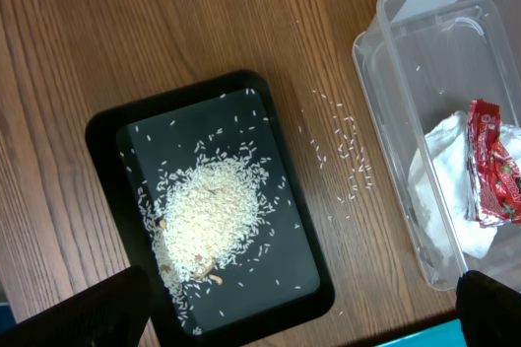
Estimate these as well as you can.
Operator: Robot, how far forward along the gripper's pointing direction is the black tray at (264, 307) from your fingertips?
Robot: 19.1 centimeters.
Operator: Quick one: in the hand's frame, is the black tray up or down from the tool line, and how far?
Robot: Down by 23.1 centimeters.
Operator: State whether the black tray appears left or right of the gripper.
Robot: Left.
Operator: How far apart sideways are the gripper tips and the red wrapper, and in what direction?
Robot: Right by 20.6 centimeters.
Operator: What's the distance to the red wrapper from the camera position?
Robot: 33.2 centimeters.
